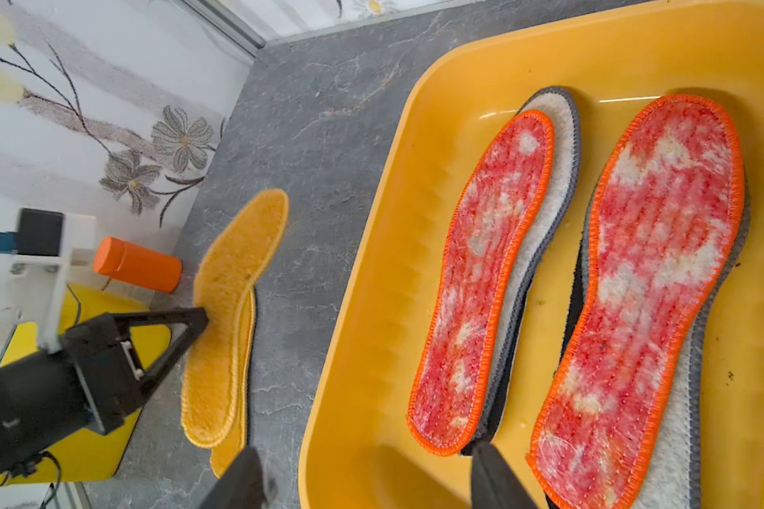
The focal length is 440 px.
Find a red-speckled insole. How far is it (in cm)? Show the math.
Position in the image: (666, 209)
Opposite edges: (561, 508), (706, 100)
Apparent size = sqrt((706 - 561)^2 + (508 - 100)^2) = 433 px
True size: about 24.1 cm
Distance = focal length * true size / apparent size = 440 * 24.1 / 433 = 24.5 cm
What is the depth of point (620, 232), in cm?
27.3
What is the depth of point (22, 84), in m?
0.629
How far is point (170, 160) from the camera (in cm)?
78.4
